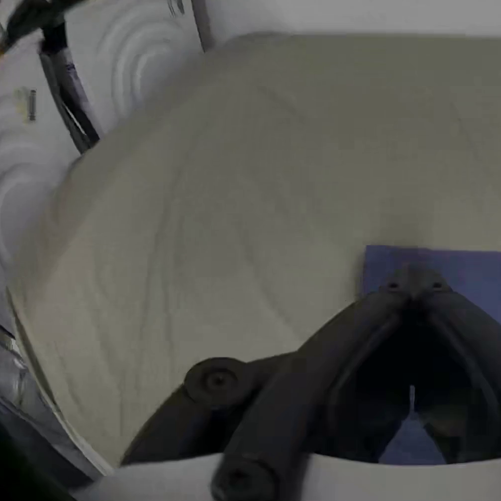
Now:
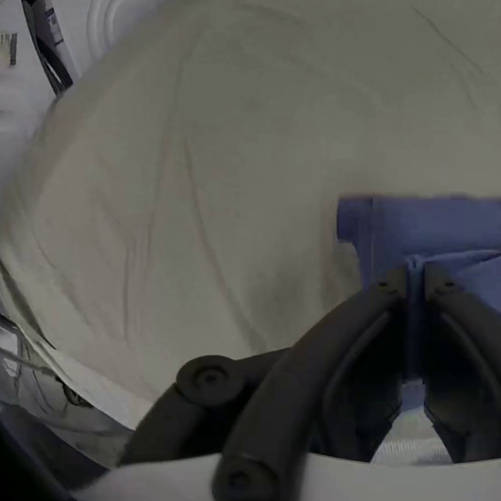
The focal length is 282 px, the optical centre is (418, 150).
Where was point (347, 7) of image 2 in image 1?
[366, 101]
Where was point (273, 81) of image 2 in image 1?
[257, 235]
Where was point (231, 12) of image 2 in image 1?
[242, 95]
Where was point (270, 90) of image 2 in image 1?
[252, 250]
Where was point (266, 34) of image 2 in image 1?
[265, 144]
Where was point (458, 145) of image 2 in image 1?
hidden
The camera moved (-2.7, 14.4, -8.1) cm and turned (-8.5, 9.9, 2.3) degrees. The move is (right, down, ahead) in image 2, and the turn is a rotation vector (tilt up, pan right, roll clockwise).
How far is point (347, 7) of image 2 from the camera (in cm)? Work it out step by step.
In image 1: (366, 101)
Lens distortion: too large to triangulate
Estimated depth ≈ 51.1 cm
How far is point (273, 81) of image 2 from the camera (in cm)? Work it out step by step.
In image 1: (257, 235)
Lens distortion: too large to triangulate
Estimated depth ≈ 31.2 cm
